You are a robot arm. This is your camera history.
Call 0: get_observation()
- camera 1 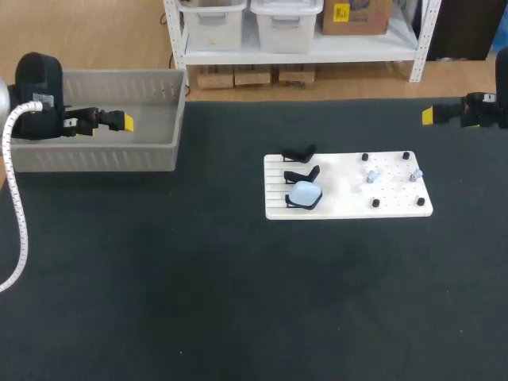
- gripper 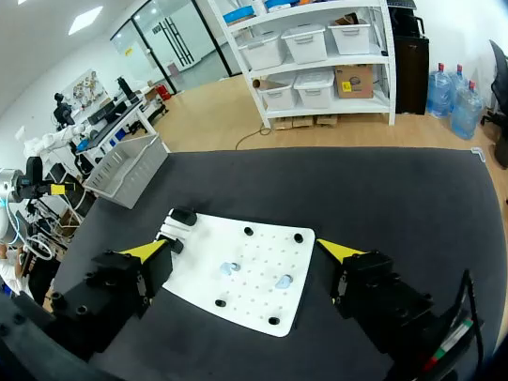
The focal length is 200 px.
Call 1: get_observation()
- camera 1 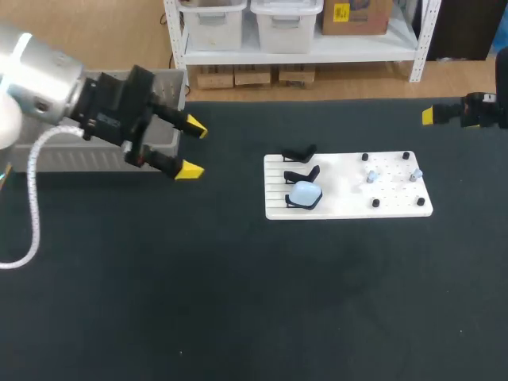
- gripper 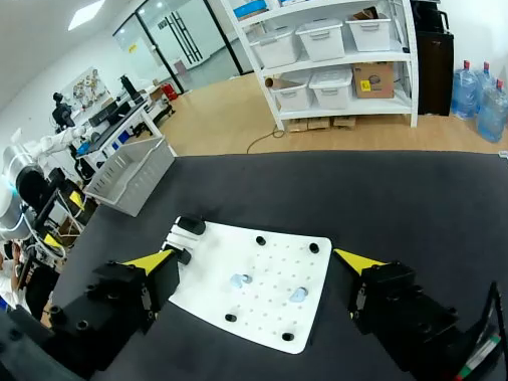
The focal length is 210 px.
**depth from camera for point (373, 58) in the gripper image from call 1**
99.2 centimetres.

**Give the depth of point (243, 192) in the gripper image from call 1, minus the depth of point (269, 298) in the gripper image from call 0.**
16.2 centimetres.

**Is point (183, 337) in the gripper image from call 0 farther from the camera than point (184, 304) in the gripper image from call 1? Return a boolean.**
False

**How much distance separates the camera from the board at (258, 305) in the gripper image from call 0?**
23.3 centimetres.

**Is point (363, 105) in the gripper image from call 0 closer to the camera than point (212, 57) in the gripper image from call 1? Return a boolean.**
True

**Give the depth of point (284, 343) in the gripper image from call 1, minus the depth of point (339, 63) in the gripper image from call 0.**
-86.1 centimetres.

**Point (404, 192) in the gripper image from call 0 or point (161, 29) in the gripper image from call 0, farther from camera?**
Point (161, 29) in the gripper image from call 0.

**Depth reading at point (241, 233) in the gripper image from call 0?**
31.3 centimetres.

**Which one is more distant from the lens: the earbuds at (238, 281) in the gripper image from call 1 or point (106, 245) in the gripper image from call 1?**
Point (106, 245) in the gripper image from call 1.

